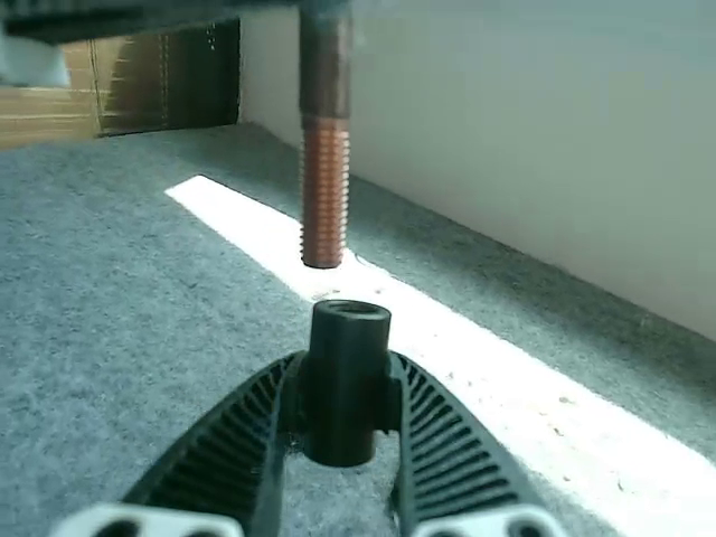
1. Looking at this photo, what's the depth of the spot at <379, 401>, in inches? Roughly is fine.
Approx. 5 in
2. Camera-to-spot at <446, 79> range, in inches? Roughly is fine.
Approx. 20 in
3. Taking 9 in as the threshold, is the spot at <561, 79> beyond it from the camera? Answer yes or no.
Yes
4. Would you say the spot at <152, 345> sits under 7.8 in away from the camera? Answer yes or no.
No
5. Does the spot at <453, 153> fall at a range of less than 40 in from the camera? Answer yes or no.
Yes
6. quick check: the spot at <186, 46> or the spot at <658, 358> closer to cam?
The spot at <658, 358>
7. Please compute the straight-line distance between the spot at <561, 79> and the spot at <658, 358>. In inches, please. Roughly is fine.
Approx. 10 in
